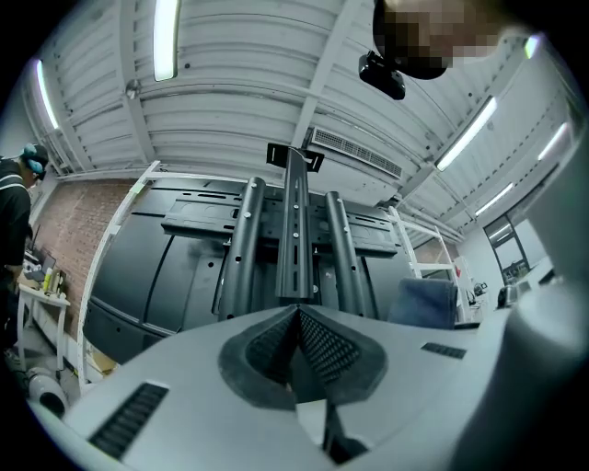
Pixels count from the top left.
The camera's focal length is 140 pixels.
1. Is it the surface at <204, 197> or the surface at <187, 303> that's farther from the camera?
The surface at <204, 197>
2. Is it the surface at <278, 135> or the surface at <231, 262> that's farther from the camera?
The surface at <278, 135>
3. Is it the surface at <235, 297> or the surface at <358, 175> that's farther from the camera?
The surface at <358, 175>
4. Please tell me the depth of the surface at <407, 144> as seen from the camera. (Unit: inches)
52.8 in
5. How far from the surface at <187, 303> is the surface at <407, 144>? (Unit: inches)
96.0 in
